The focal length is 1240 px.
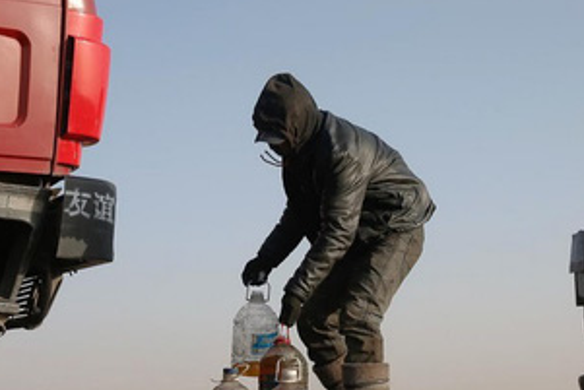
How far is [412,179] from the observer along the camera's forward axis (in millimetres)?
6521

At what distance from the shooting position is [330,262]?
6.09 m

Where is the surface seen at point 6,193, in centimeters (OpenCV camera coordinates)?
(-129, -1, 567)

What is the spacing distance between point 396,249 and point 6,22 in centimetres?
225

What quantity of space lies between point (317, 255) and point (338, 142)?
1.87 ft

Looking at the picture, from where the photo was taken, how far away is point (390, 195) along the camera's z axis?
643cm

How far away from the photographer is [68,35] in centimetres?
577

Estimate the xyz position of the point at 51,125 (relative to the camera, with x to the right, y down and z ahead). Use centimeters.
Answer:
(-110, -32, 573)

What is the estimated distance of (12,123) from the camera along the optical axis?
568 centimetres

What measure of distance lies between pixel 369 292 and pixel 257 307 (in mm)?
1011

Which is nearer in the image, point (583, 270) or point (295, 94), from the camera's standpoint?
point (295, 94)

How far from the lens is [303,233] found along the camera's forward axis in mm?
6815

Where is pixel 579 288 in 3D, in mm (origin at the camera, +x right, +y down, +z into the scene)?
(2335, 757, 10086)

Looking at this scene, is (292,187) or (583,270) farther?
(583,270)

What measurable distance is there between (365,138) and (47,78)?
1.64 meters

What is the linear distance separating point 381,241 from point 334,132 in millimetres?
636

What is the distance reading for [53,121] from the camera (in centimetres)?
573

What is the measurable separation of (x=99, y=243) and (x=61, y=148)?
18.8 inches

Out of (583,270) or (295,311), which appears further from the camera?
(583,270)

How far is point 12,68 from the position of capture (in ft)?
18.6

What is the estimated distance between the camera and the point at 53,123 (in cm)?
573
